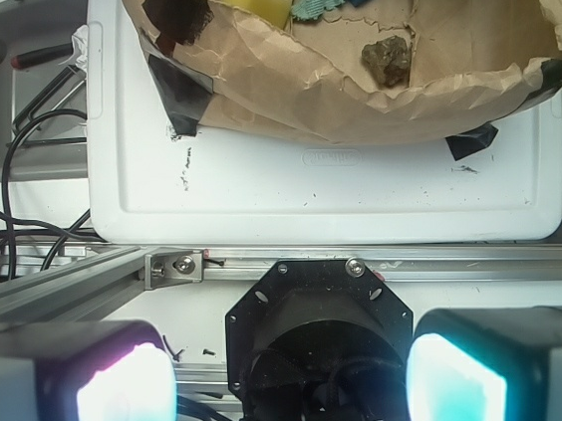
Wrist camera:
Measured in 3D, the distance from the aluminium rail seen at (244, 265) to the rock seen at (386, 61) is 203 mm.
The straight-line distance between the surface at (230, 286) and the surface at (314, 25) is 234 mm.
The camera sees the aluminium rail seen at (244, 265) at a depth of 278 mm.
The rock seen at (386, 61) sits 264 mm from the camera.
